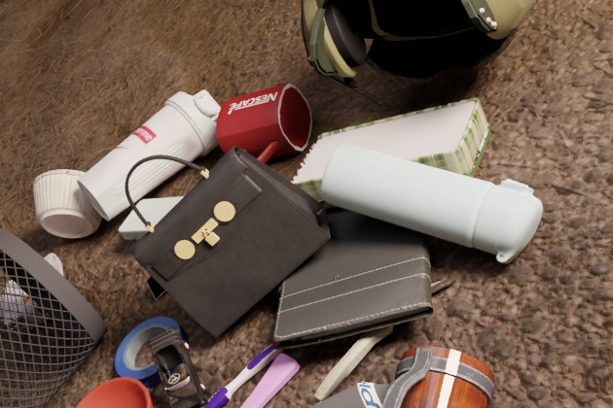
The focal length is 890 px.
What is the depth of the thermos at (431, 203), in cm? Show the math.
Opposite edges: (329, 160), (536, 231)
True span parallel to the image plane ≈ 21.6 cm
Span in the image = √((536 - 329)² + (231 - 160)²) = 219 px
Depth = focal length × true span / span in the image = 890 × 21.6 / 219 = 87.8 cm
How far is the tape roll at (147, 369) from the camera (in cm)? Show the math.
Opposite edges: (165, 316), (131, 378)
True span parallel to the image plane ≈ 8.4 cm
Span in the image = √((165 - 131)² + (378 - 316)²) = 71 px
Depth = focal length × true span / span in the image = 890 × 8.4 / 71 = 105.3 cm
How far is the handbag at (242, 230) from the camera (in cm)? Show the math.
Opposite edges: (279, 173), (156, 297)
True span parallel to the image plane ≈ 18.9 cm
Span in the image = √((279 - 156)² + (297 - 173)²) = 175 px
Depth = focal length × true span / span in the image = 890 × 18.9 / 175 = 96.1 cm
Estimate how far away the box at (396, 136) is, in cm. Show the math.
Opposite edges: (293, 177), (490, 132)
True span parallel to the image plane ≈ 22.5 cm
Span in the image = √((490 - 293)² + (177 - 132)²) = 202 px
Depth = focal length × true span / span in the image = 890 × 22.5 / 202 = 99.1 cm
